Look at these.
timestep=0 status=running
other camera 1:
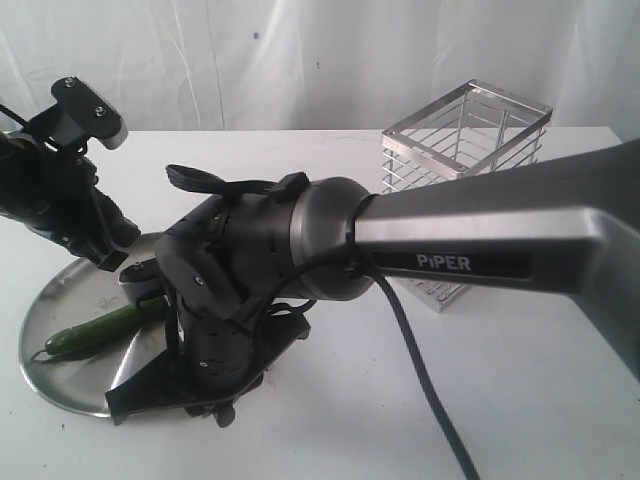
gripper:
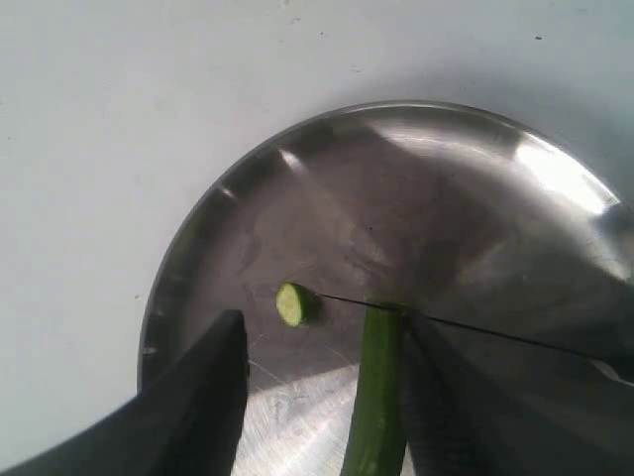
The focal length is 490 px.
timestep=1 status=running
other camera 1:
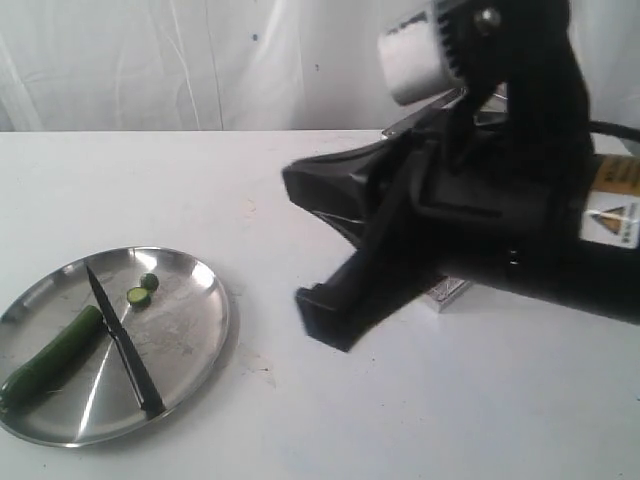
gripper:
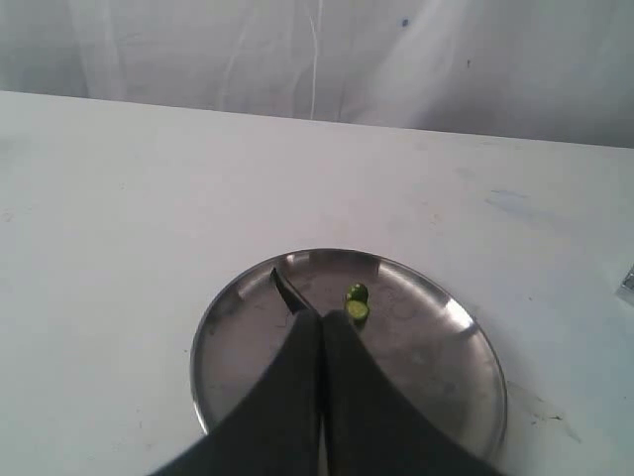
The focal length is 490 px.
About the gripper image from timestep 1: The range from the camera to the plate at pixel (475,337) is 0.445 m.
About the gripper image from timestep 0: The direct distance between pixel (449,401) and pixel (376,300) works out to 0.177 m.
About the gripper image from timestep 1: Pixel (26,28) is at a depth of 0.770 m.
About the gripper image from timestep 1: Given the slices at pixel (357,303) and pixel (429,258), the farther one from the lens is pixel (429,258).
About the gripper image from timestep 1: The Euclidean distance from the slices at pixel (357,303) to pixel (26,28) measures 0.692 m.
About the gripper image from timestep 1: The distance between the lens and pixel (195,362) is 0.391 m.
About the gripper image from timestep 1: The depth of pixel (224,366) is 0.400 m.
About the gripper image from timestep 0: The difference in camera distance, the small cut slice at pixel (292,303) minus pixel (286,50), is -0.064 m.
